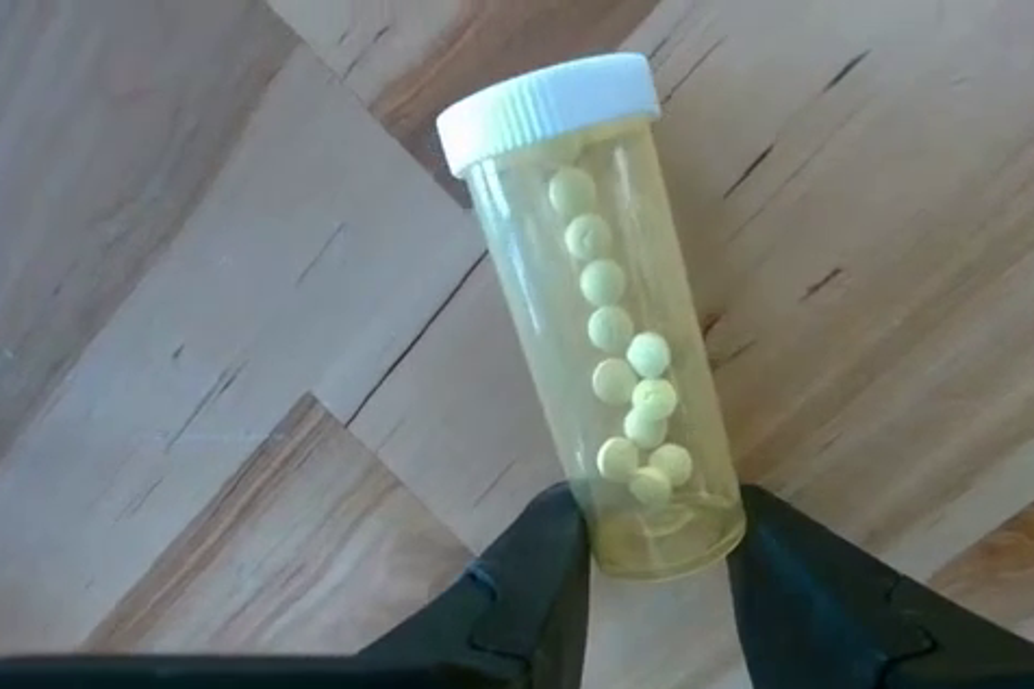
What's the distance from my viewpoint to the white cap at pixel x=589, y=90? (Unit: centimetres) Answer in a sentence.
That's 7.9 cm.

gripper aperture needed for the yellow bottle at pixel x=546, y=138? (Unit: centimetres) Answer in a sentence.
It measures about 2.2 cm.

What does the yellow bottle at pixel x=546, y=138 measure lengthwise? (Unit: centimetres) Answer in a sentence.
I'd put the yellow bottle at pixel x=546, y=138 at 6.3 cm.

